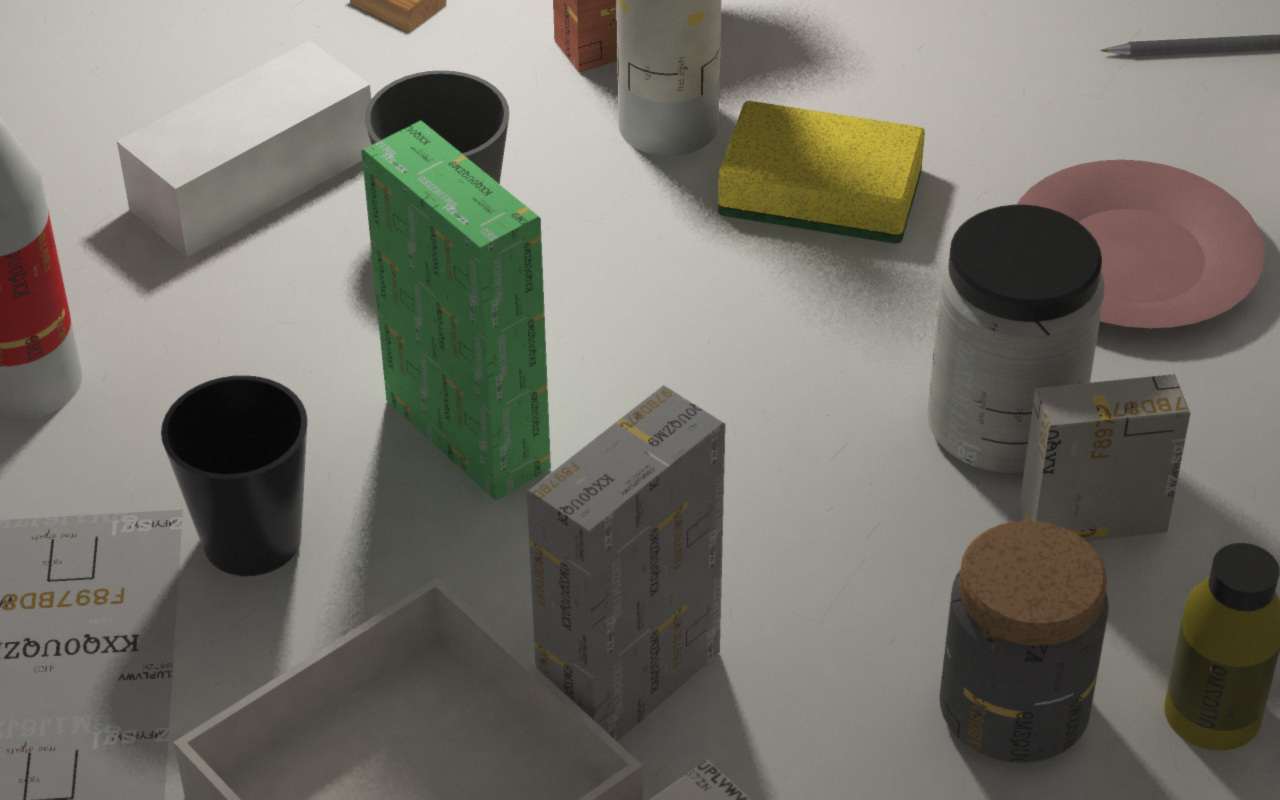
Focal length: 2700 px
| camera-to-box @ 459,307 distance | 4 feet |
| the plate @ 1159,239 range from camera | 5 feet |
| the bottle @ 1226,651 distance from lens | 4 feet |
